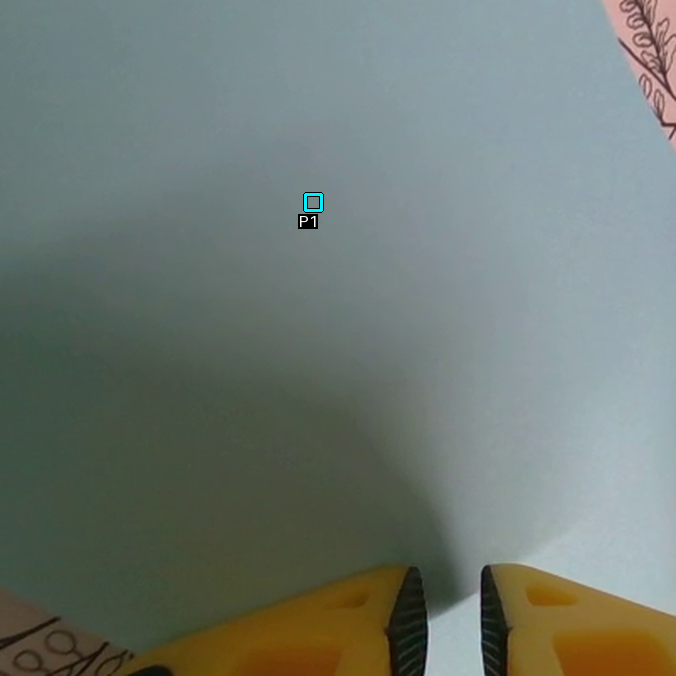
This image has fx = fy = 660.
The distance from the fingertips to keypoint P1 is 57 mm.
